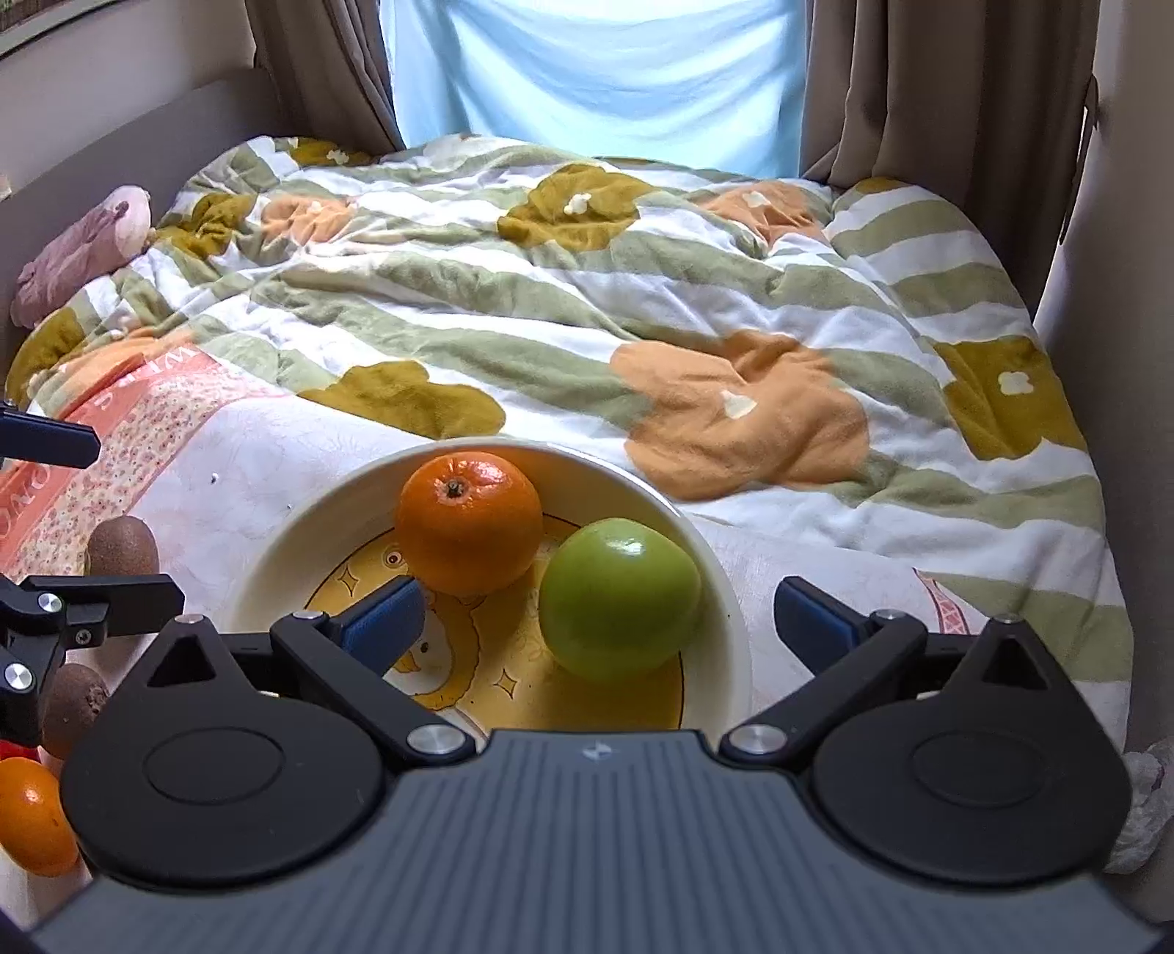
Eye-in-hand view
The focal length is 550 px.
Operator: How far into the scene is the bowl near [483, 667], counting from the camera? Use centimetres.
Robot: Roughly 19.5 centimetres
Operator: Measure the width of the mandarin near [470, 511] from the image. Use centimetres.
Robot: Roughly 5.7 centimetres
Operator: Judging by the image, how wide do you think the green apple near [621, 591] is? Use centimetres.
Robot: Roughly 5.3 centimetres
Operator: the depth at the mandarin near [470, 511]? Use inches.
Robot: Roughly 7.6 inches
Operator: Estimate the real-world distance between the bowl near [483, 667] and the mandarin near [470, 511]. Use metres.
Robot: Roughly 0.061 metres
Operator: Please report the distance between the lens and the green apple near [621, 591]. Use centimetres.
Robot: Roughly 16.4 centimetres
